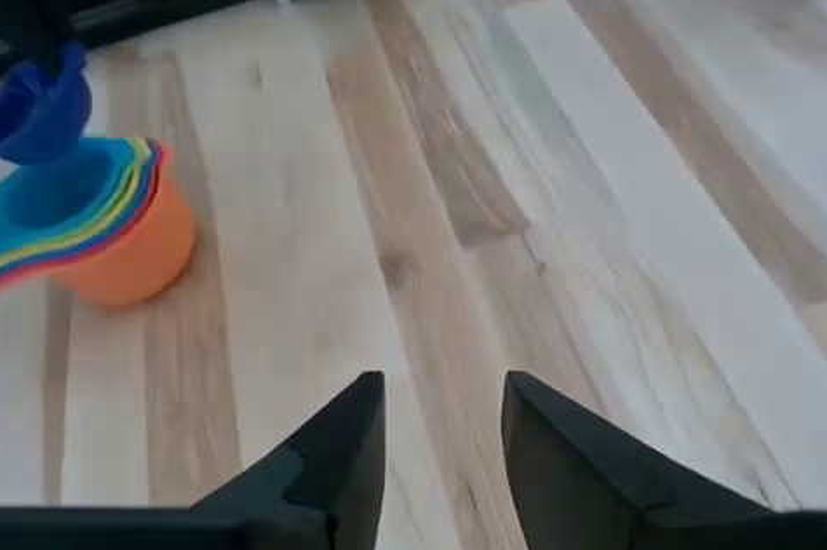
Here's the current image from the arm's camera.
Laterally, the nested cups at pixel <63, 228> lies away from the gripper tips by 17 cm left.
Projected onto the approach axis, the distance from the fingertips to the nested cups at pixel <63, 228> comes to 16 cm.
